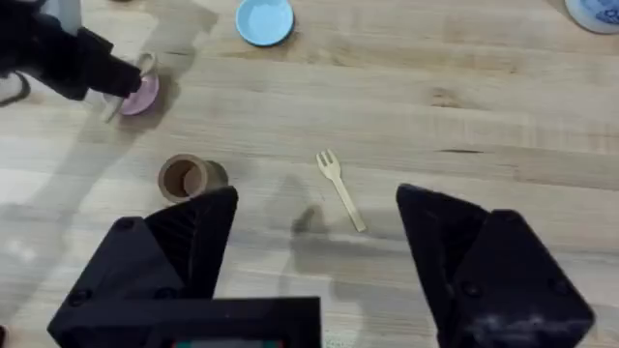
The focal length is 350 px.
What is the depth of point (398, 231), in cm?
44.4
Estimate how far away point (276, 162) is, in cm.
46.1
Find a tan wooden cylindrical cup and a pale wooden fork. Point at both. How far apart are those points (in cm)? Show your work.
Tan wooden cylindrical cup: pixel (183, 177), depth ~ 43.1 cm
Pale wooden fork: pixel (341, 189), depth ~ 44.9 cm
Offset in the image plane ~ 19.6 cm
Depth offset = 44.9 - 43.1 = 1.8 cm
Distance = sqrt(offset in the image plane**2 + depth offset**2) = sqrt(19.6**2 + 1.8**2) = 19.7 cm
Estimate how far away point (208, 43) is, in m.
0.49
